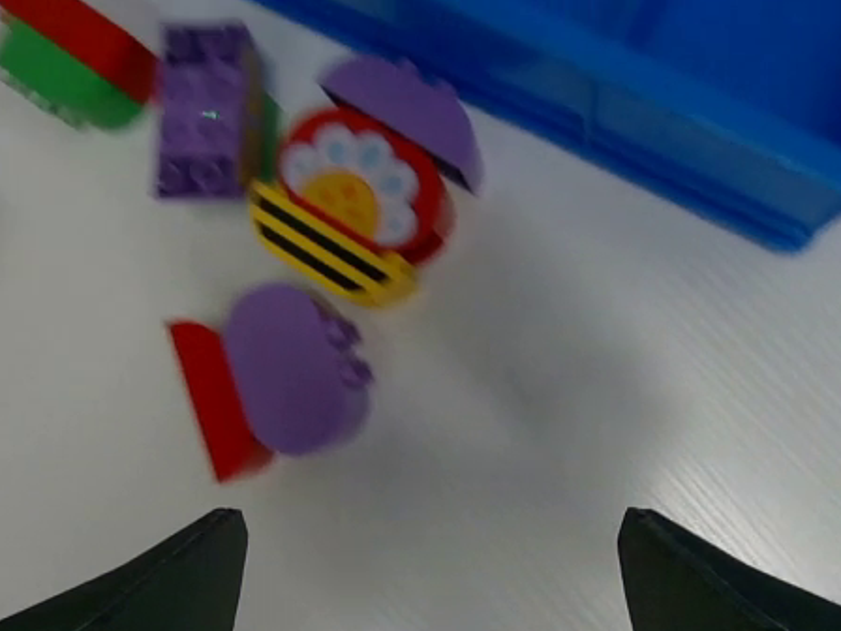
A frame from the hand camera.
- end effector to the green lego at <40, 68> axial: 20.6 cm
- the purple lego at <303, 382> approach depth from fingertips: 10.2 cm
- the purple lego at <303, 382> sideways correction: 4.6 cm left
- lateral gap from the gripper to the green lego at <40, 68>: 14.9 cm left
